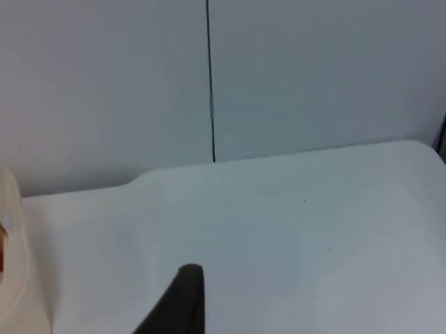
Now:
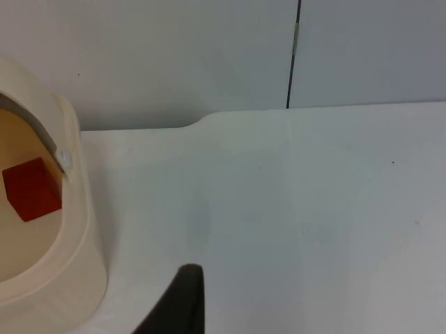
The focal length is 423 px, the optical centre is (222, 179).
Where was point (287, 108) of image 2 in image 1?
[214, 162]
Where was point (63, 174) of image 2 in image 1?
[4, 233]
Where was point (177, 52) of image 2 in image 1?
[109, 120]
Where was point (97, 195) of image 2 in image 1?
[39, 255]
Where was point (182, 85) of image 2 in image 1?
[117, 149]
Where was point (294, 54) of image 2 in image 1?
[212, 116]
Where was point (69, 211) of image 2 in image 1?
[10, 265]
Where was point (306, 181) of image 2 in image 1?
[233, 224]
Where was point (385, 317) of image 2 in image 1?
out of view
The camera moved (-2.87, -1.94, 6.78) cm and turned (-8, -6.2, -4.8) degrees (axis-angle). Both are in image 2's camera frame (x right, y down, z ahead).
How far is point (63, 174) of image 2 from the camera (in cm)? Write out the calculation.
Match in image 1: (4, 233)
Lens distortion: small
With the camera's turn undone = (4, 233) rotated by (8, 6.2, 4.8) degrees = (59, 157)
Disparity in y = 157 - 174 = -17 px
Pixels from centre = 157 - 179 = -22 px
Depth = (focal length * move down - pixels from centre * move ahead) / disparity = (423 * (-1.94) - (-22) * 6.78) / (-17) = (-820.62 - (-149.16)) / (-17) = -671.46 / (-17) = 39.5 cm
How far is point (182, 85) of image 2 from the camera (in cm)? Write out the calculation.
Match in image 1: (117, 149)
Lens distortion: small
With the camera's turn undone = (117, 149) rotated by (8, 6.2, 4.8) degrees = (168, 83)
Disparity in x = 168 - 182 = -14 px
Pixels from centre = 168 - 222 = -54 px
Depth = (focal length * move right - pixels from centre * move ahead) / disparity = (423 * (-2.87) - (-54) * 6.78) / (-14) = (-1214.01 - (-366.12)) / (-14) = -847.89 / (-14) = 60.6 cm
